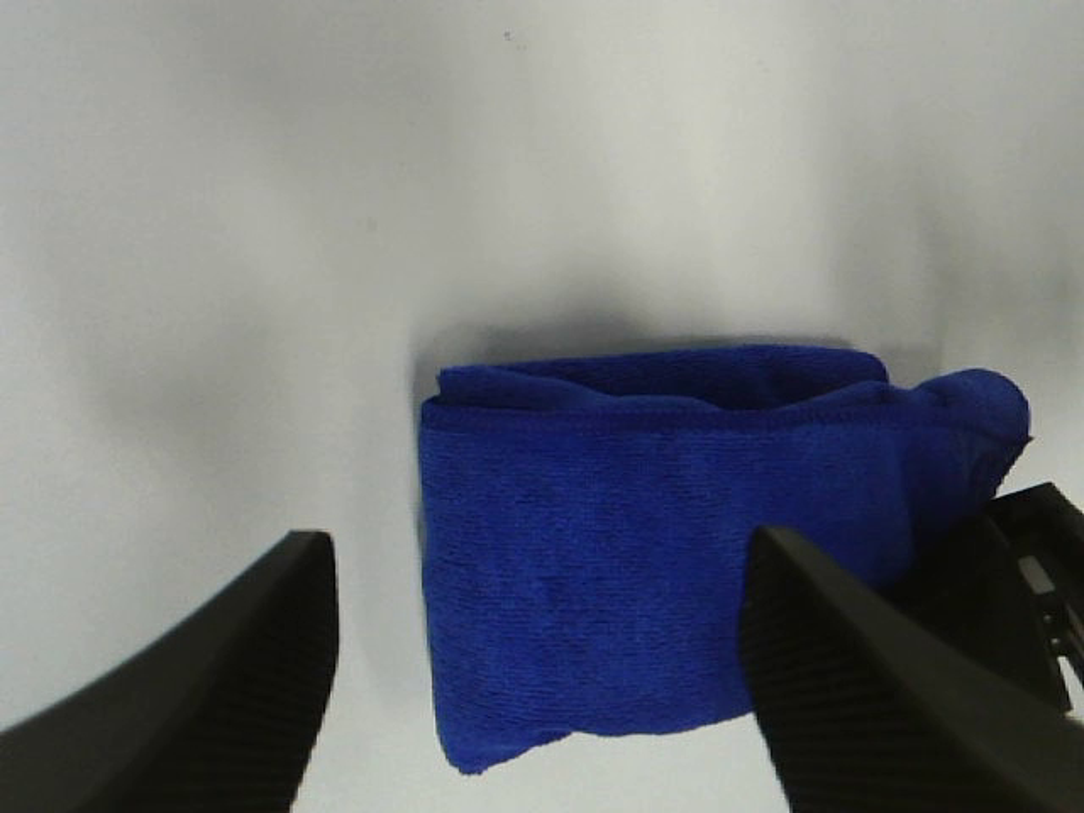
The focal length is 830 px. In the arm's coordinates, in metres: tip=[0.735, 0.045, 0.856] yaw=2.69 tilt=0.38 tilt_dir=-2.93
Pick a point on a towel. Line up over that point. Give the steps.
Towel: pixel (597, 490)
Where the gripper would land: (410, 438)
Offset right in the image ≈ 0.043 m
Offset up in the image ≈ -0.010 m
Image right, in the arm's axes = (cos(yaw), sin(yaw)) = (cos(2.69), sin(2.69)) = (-0.900, 0.436)
Image up, in the arm's axes = (-sin(yaw), cos(yaw)) = (-0.436, -0.900)
Move = offset right × image right + offset up × image up = 0.043 × (-0.900, 0.436) + (-0.010) × (-0.436, -0.900) = (-0.034, 0.028) m
Goal = tip + move = (0.735, 0.045) + (-0.034, 0.028) = (0.701, 0.073) m
Length of the move = √((-0.034)² + 0.028²) = 0.044 m
Already lined up (within 0.02 m)? 0.044 ≥ 0.02, so no
